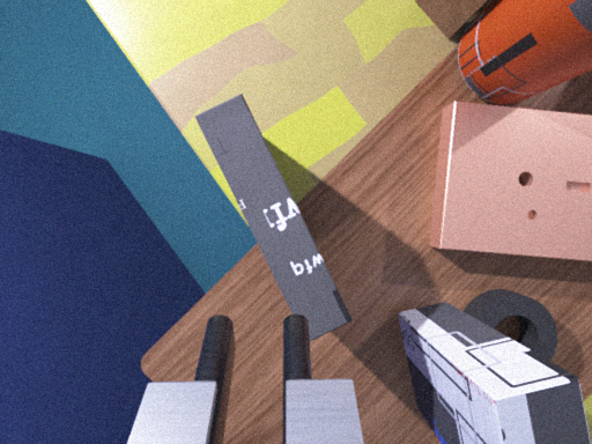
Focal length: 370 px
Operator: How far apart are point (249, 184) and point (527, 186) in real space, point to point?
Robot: 188 mm
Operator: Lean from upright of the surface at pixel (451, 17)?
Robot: 0 degrees
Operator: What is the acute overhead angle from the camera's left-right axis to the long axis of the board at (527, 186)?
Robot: 5 degrees
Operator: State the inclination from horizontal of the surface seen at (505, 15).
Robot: 90 degrees
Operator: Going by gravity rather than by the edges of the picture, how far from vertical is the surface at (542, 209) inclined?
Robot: 89 degrees
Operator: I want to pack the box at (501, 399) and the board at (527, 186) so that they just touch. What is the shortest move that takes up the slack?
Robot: 39 mm
